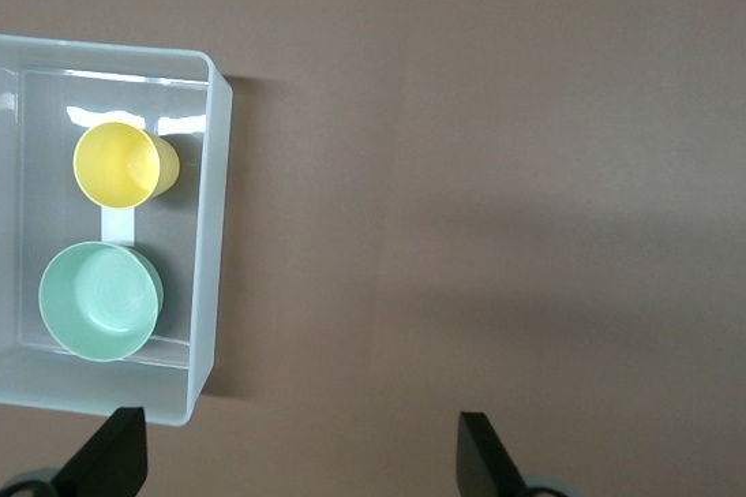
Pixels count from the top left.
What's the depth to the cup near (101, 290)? Approx. 56.2 cm
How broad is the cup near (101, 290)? Approx. 11.6 cm
